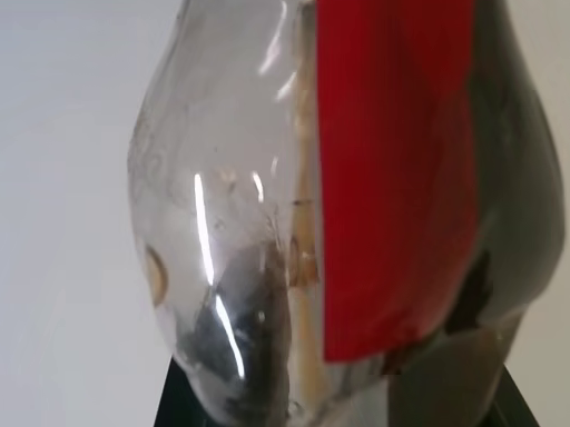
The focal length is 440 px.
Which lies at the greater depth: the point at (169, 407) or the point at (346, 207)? point at (346, 207)
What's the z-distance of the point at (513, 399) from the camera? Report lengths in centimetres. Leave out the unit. 6.9
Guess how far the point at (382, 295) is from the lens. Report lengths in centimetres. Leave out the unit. 10.5
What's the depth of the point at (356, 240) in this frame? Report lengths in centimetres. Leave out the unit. 11.3
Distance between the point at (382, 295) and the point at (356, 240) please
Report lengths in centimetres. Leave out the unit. 1.6
